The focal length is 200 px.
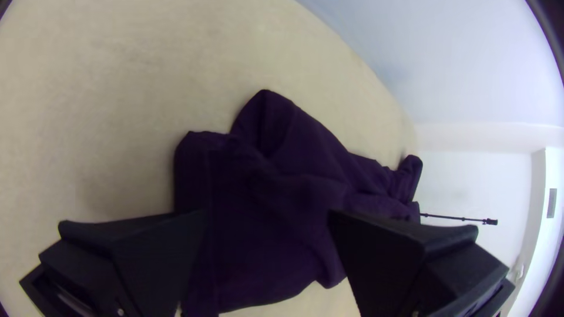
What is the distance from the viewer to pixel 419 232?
48 mm

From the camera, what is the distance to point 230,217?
131 millimetres

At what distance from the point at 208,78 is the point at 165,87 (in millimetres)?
33

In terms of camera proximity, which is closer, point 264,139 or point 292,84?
point 264,139

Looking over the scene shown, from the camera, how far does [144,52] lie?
0.100m

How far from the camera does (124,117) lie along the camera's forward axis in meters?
0.098

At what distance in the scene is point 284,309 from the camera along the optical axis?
19.0 cm

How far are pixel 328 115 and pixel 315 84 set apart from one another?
4.1 cm

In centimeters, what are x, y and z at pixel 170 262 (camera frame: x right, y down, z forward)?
(-3.7, 3.8, 6.4)

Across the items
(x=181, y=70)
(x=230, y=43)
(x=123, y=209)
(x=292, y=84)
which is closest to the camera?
(x=123, y=209)

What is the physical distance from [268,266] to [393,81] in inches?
25.98

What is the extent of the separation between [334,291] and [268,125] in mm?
278

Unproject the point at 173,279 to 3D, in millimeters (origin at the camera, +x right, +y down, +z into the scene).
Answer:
(-38, 47, 65)

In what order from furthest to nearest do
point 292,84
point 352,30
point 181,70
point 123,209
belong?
1. point 352,30
2. point 292,84
3. point 181,70
4. point 123,209

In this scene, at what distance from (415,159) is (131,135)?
1.834 feet

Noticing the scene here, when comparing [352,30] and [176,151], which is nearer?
[176,151]

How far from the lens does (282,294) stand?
14.9 cm

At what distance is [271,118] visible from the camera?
147 millimetres

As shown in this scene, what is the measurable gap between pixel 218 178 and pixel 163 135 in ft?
0.149

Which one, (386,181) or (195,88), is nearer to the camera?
(195,88)

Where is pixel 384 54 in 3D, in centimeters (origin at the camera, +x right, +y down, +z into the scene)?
(30.2, -28.0, 40.6)

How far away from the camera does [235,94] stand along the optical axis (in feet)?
0.482

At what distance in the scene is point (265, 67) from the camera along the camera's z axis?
16.4cm
